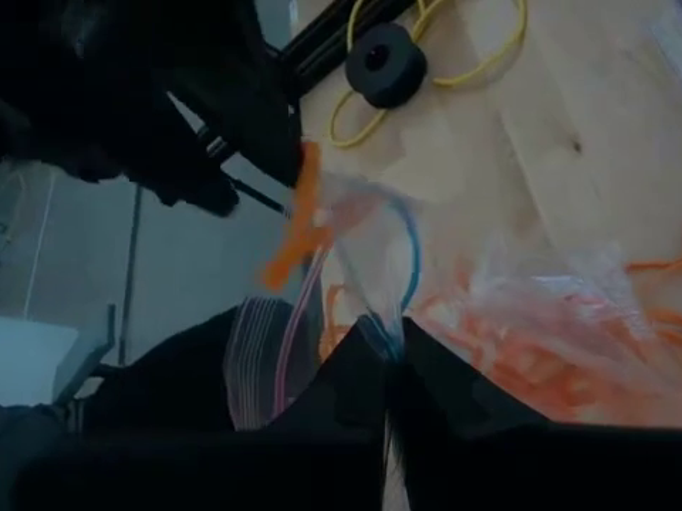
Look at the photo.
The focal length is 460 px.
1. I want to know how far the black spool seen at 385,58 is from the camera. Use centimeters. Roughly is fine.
41 centimeters.
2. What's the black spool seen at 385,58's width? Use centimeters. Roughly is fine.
7 centimeters.
